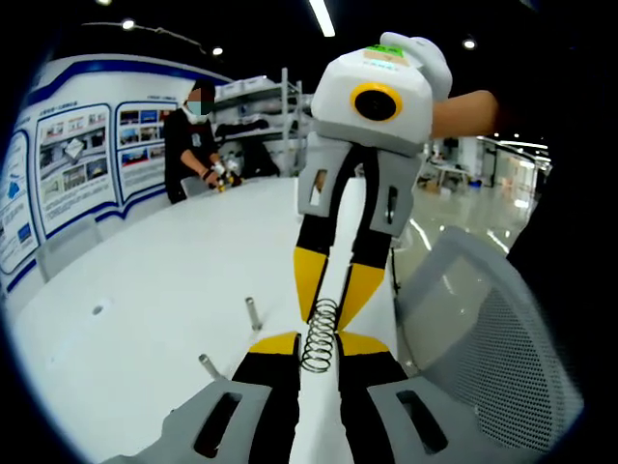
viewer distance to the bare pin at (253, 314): 26.6 cm
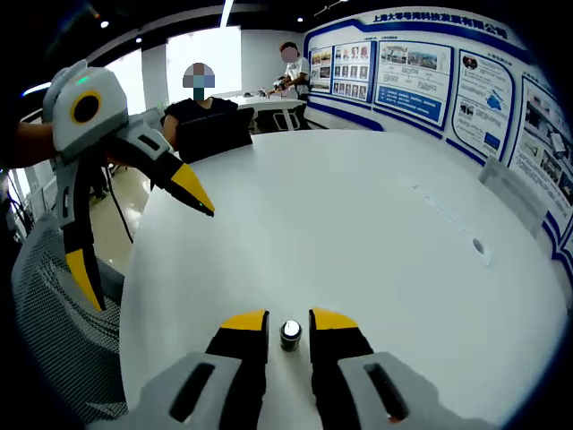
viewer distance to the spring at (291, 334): 11.0 cm
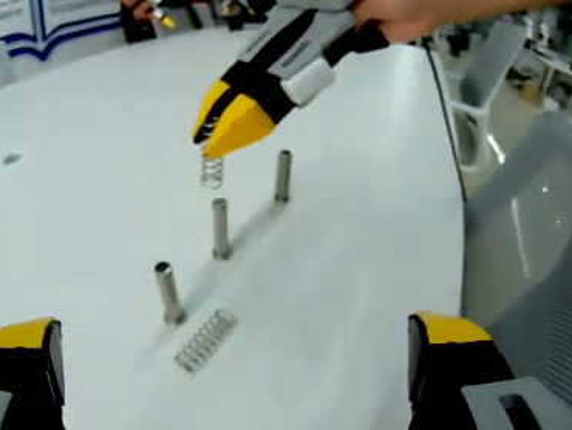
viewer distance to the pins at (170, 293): 20.5 cm
